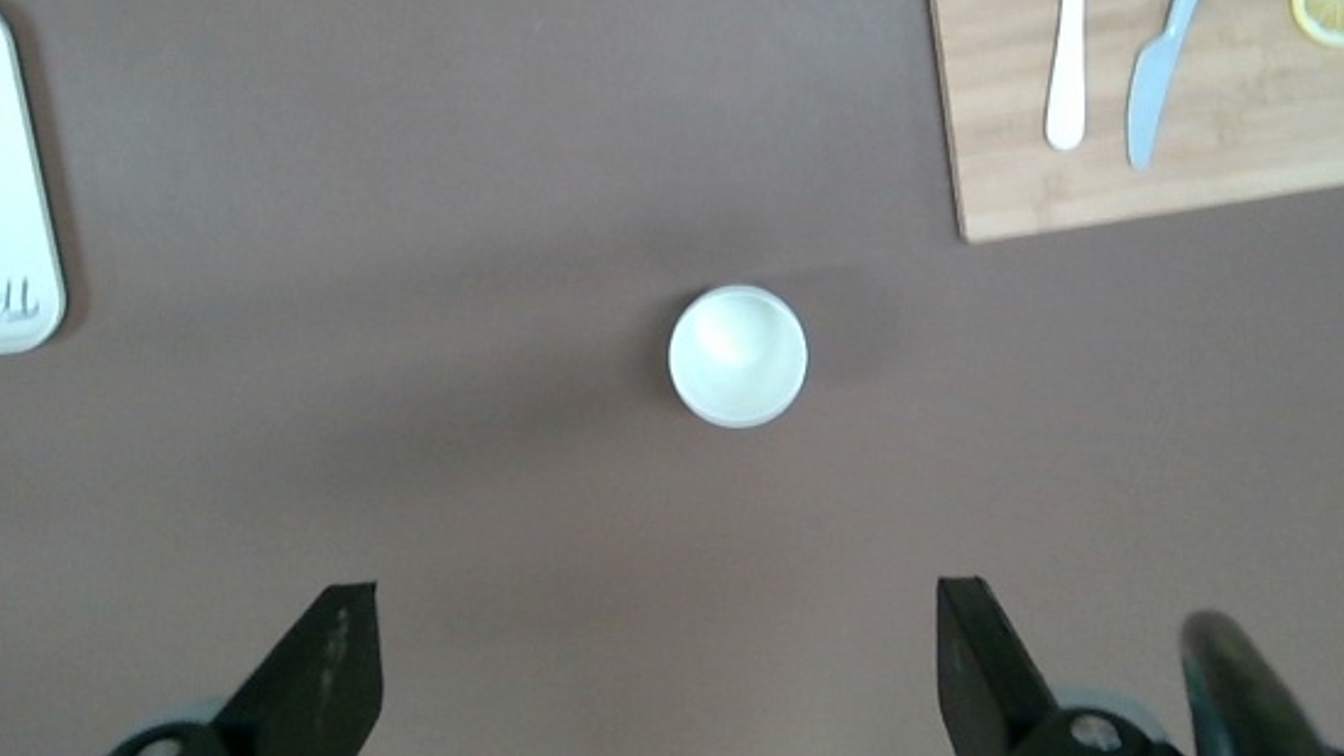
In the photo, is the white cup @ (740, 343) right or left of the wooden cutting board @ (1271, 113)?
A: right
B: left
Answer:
B: left
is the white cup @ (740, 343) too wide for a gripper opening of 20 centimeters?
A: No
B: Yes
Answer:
A: No
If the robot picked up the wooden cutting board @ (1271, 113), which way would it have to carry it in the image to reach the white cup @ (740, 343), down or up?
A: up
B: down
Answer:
B: down
